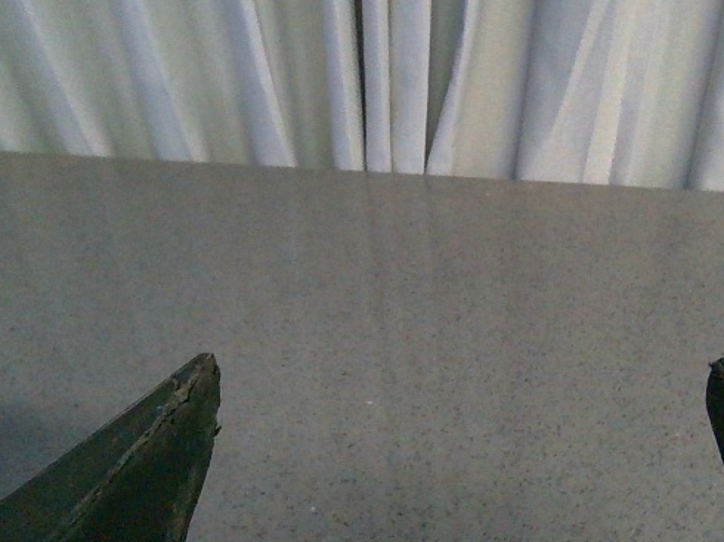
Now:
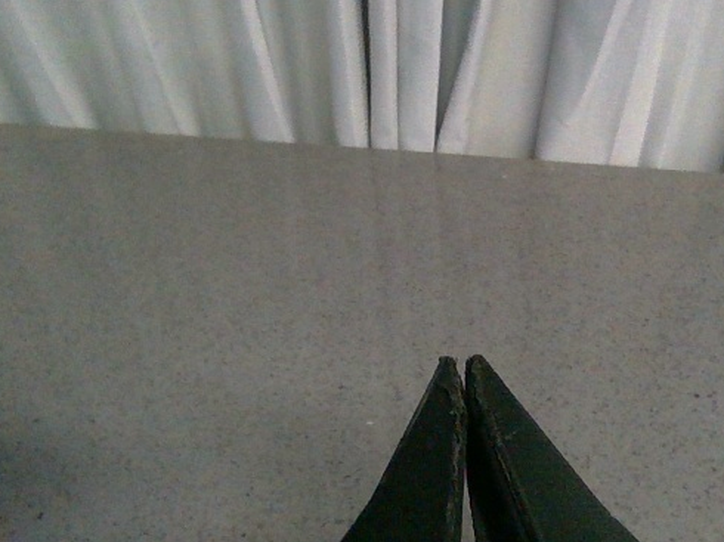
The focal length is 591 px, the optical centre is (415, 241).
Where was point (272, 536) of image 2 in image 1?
[288, 493]
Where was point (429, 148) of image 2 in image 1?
[419, 170]
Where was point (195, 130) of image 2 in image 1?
[205, 157]
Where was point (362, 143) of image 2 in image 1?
[358, 167]
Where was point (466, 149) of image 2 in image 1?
[453, 171]
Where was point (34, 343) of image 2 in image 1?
[69, 342]
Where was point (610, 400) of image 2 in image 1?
[579, 381]
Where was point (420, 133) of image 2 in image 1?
[411, 157]
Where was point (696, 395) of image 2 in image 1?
[653, 374]
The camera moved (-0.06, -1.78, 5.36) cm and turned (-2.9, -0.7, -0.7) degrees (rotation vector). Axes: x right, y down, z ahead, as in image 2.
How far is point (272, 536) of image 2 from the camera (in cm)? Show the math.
Match in image 1: (288, 493)
Lens distortion: small
With the camera's turn undone = (288, 493) rotated by (2.9, 0.7, 0.7) degrees = (295, 456)
Parallax in y = 456 - 536 = -80 px
Pixels from centre = 456 - 241 = 215 px
Depth = (focal length * move down - pixels from centre * move ahead) / parallax = (591 * (-1.78) - 215 * 5.36) / (-80) = (-1051.98 - 1152.4) / (-80) = -2204.38 / (-80) = 27.6 cm
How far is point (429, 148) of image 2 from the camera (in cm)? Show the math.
Match in image 1: (419, 170)
Lens distortion: small
With the camera's turn undone = (419, 170) rotated by (2.9, 0.7, 0.7) degrees = (427, 140)
Parallax in y = 140 - 148 = -8 px, too small to triangulate
Estimated depth ~ 60.2 cm
